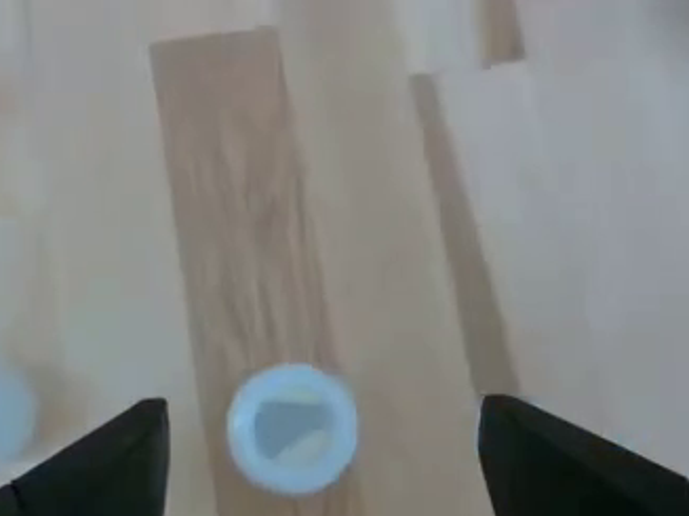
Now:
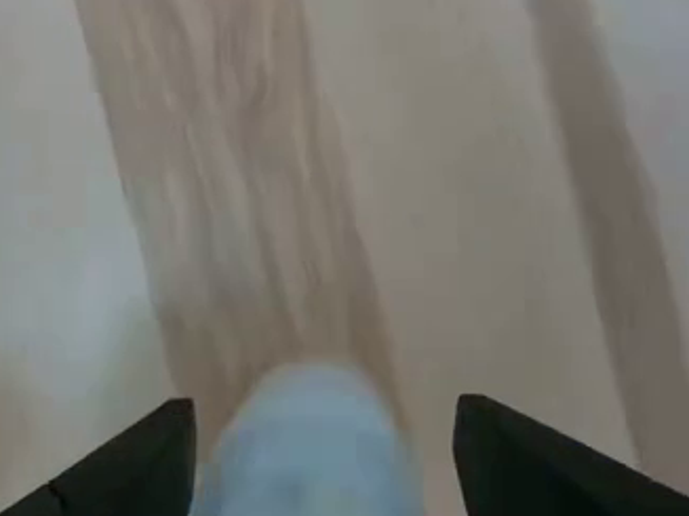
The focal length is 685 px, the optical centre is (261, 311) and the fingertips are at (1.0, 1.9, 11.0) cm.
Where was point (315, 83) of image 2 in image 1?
[305, 209]
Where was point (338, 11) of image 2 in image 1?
[322, 170]
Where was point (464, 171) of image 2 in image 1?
[391, 272]
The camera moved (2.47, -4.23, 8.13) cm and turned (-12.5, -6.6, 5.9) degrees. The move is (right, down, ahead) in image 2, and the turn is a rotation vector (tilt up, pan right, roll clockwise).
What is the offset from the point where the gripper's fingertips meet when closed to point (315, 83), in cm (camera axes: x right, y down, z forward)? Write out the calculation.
Same point in image 1: (305, 209)
Lens distortion: small
Corrected for the turn = (305, 209) rotated by (12.5, 6.6, -5.9) degrees = (371, 37)
Shift in x = 371 - 315 = 56 px
Pixels from centre = 371 - 261 = 110 px
Depth = (focal length × move right - pixels from centre × move ahead) / shift = (685 × 2.47 - 110 × 8.13) / 56 = (1691.95 - 894.3) / 56 = 797.65 / 56 = 14.2 cm
Right of the camera = (x - centre x) × depth / focal length = (315 - 261) × 14.2 / 685 = 1.1 cm
Down from the camera = (y - centre y) × depth / focal length = (83 - 311) × 14.2 / 685 = -4.7 cm
From the fingertips = (right, down, depth) - fingertips = (1.1, -4.7, 14.2) - (1.0, 1.9, 11.0) = (0.1, -6.6, 3.2) cm
Between the fingers? no
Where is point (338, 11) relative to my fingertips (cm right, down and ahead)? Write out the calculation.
Same point in image 1: (322, 170)
Lens distortion: small
Corrected for the turn = (322, 170) rotated by (12.5, 6.6, -5.9) degrees = (386, -10)
Shift in x = 386 - 338 = 48 px
Pixels from centre = 386 - 261 = 125 px
Depth = (focal length × move right - pixels from centre × move ahead) / shift = (685 × 2.47 - 125 × 8.13) / 48 = (1691.95 - 1016.25) / 48 = 675.7 / 48 = 14.1 cm
Right of the camera = (x - centre x) × depth / focal length = (338 - 261) × 14.1 / 685 = 1.6 cm
Down from the camera = (y - centre y) × depth / focal length = (11 - 311) × 14.1 / 685 = -6.2 cm
From the fingertips = (right, down, depth) - fingertips = (1.6, -6.2, 14.1) - (1.0, 1.9, 11.0) = (0.6, -8.1, 3.1) cm
Between the fingers? no
